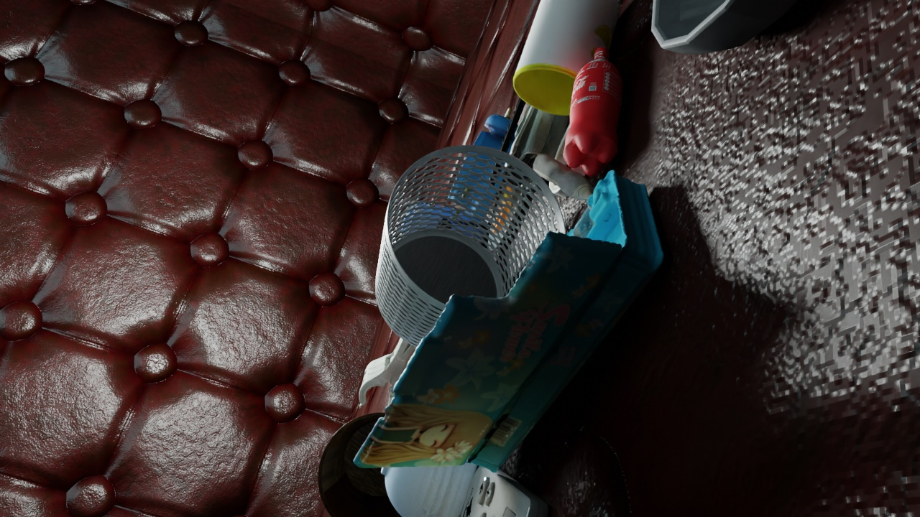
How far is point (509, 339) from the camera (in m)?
0.395
